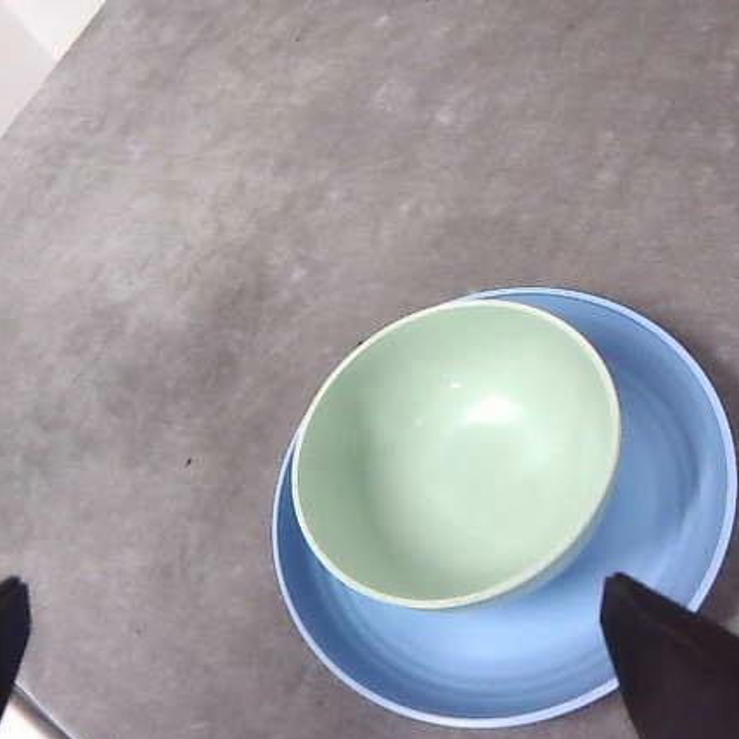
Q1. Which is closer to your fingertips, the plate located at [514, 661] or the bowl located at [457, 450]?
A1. the plate

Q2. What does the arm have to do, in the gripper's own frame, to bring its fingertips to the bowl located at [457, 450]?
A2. right by 6.7 cm; down by 7.8 cm; forward by 23.4 cm

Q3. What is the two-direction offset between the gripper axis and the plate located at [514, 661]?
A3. right by 7.8 cm; down by 13.2 cm

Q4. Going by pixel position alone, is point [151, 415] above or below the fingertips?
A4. above

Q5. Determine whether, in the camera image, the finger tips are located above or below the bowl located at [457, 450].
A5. below

